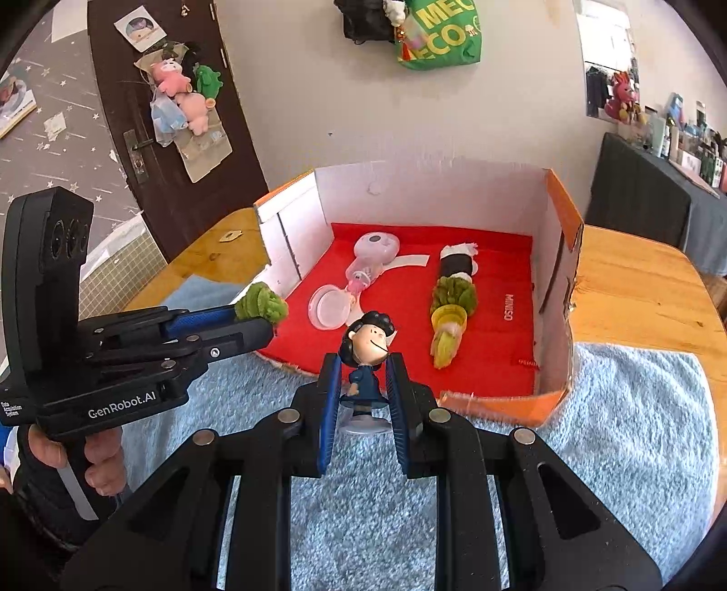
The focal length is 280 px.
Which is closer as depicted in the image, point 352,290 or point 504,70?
point 352,290

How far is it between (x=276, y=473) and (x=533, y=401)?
0.131 metres

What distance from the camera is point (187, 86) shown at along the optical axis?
83.0 cm

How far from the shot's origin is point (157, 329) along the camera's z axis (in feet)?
0.482

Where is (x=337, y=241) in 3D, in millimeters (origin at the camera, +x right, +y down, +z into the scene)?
(-33, -68, 383)

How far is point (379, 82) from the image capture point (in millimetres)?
997

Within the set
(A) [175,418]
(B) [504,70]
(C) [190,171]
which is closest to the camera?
(A) [175,418]

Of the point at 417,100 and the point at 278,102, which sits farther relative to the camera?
the point at 278,102

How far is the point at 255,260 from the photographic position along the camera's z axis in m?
0.416

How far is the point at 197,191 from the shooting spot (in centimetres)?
118.3

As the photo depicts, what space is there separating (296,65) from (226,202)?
836mm

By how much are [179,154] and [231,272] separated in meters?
1.100

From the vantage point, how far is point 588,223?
98.4cm

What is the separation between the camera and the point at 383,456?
16.5 centimetres

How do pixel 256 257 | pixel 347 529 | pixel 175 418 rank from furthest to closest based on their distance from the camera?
pixel 256 257 → pixel 175 418 → pixel 347 529

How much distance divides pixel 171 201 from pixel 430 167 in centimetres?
127.4

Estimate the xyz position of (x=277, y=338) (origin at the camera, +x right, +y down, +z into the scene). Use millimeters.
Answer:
(-82, 47, 262)

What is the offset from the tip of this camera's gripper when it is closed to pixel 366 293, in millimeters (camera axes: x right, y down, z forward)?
(5, -33, 162)

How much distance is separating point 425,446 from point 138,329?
176 mm

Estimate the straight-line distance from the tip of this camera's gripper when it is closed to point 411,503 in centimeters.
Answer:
10.1

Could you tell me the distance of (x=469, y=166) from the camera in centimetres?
25.6

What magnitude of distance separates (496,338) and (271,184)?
1727 millimetres

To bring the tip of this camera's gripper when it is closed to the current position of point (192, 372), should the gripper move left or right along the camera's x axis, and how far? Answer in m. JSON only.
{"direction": "left", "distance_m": 0.077}

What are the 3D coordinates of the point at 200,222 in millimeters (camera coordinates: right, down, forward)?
(-825, -347, 1242)

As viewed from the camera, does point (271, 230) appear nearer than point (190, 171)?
Yes

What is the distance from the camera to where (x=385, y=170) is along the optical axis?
300 millimetres

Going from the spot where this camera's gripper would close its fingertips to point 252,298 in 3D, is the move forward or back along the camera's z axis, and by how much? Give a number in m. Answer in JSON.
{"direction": "forward", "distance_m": 0.028}
